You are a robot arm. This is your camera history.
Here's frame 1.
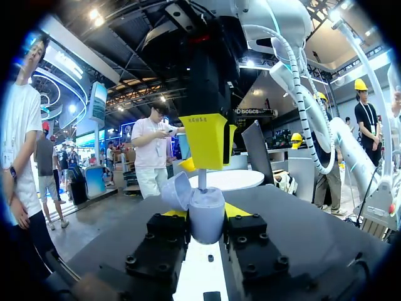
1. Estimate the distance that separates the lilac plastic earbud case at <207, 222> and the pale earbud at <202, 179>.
approx. 0.03 meters
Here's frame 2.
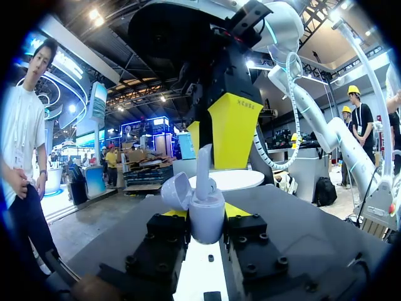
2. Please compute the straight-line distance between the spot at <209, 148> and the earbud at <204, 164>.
approx. 0.01 meters
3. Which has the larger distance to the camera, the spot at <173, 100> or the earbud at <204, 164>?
the spot at <173, 100>
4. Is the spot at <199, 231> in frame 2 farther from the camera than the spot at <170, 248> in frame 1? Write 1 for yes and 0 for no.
1
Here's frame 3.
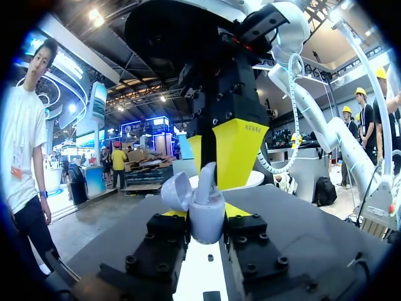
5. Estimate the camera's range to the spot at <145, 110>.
approx. 5.99 meters
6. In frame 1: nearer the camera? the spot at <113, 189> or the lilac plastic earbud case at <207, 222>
the lilac plastic earbud case at <207, 222>
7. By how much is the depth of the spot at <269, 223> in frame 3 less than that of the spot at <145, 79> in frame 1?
4.72 meters
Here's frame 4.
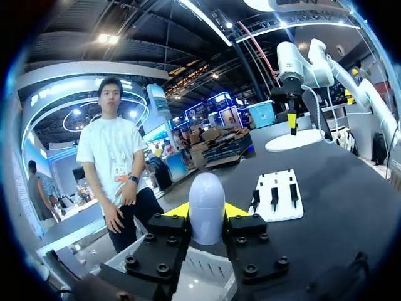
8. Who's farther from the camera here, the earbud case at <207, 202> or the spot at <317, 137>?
the spot at <317, 137>
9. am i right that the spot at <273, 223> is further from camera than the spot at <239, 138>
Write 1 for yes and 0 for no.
0
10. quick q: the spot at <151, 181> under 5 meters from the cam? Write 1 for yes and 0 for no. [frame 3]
1
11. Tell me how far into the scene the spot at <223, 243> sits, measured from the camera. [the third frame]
approx. 0.24 meters
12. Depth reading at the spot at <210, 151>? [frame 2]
approx. 0.08 meters
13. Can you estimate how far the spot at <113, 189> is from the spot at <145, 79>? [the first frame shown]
approx. 4.99 meters
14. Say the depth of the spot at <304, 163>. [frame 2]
approx. 1.58 meters
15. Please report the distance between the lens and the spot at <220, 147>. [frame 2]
approx. 0.07 meters
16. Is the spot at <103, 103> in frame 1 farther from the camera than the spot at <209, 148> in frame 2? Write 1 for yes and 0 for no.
1
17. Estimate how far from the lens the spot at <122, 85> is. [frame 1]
approx. 4.78 meters
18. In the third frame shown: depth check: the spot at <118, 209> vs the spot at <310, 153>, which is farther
the spot at <118, 209>
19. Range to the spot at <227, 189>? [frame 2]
approx. 0.71 meters
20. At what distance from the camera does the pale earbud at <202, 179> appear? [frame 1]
approx. 0.10 meters
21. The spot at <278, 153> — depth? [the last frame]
approx. 0.76 meters
